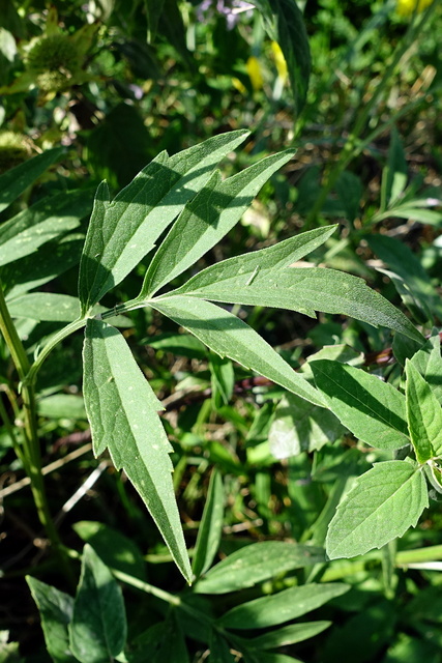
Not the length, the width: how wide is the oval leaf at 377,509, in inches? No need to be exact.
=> 1 inch.
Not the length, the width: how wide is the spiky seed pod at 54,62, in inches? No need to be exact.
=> 1 inch.
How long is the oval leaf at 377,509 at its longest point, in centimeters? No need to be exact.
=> 4 centimeters.
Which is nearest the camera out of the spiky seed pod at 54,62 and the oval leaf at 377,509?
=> The oval leaf.
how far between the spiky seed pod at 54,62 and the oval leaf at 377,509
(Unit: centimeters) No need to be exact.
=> 26 centimeters.
